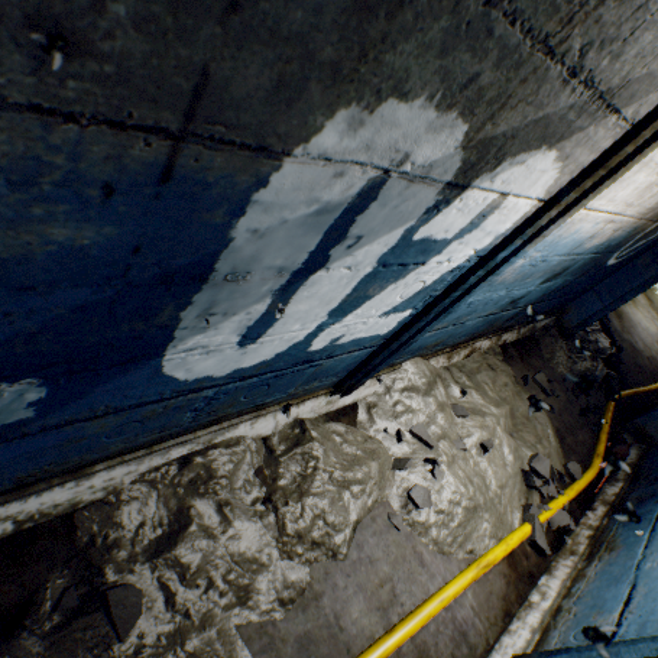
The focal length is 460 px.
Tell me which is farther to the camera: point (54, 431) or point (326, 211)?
point (54, 431)

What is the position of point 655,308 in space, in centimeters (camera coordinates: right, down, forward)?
(650, -40, 853)

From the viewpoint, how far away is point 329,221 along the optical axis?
1.04 m

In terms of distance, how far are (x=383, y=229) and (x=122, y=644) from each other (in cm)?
154

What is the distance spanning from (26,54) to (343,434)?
7.43 ft

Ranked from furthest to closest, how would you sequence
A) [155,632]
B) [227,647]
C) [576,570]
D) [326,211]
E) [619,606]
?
1. [576,570]
2. [619,606]
3. [227,647]
4. [155,632]
5. [326,211]

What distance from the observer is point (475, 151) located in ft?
3.50

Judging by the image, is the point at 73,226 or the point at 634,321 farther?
the point at 634,321

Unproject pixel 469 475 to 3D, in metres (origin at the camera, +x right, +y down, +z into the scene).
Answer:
(0.91, 0.94, 2.83)

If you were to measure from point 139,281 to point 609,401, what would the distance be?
17.4 feet

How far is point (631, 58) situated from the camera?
1.03 m

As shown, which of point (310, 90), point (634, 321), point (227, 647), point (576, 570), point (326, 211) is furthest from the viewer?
point (634, 321)

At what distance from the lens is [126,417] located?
1.47 m

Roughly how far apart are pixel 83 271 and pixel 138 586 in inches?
52.8

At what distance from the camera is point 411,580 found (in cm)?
230

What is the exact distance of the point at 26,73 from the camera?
1.71ft

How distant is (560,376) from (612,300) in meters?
0.98

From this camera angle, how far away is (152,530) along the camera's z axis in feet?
5.95

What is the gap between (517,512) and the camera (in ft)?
9.77

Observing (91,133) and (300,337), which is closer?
(91,133)

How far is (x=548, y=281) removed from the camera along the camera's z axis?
9.89 feet

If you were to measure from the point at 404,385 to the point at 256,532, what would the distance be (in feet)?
4.42

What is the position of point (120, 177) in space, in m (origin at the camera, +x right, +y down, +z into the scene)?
(-0.28, -0.21, 0.69)
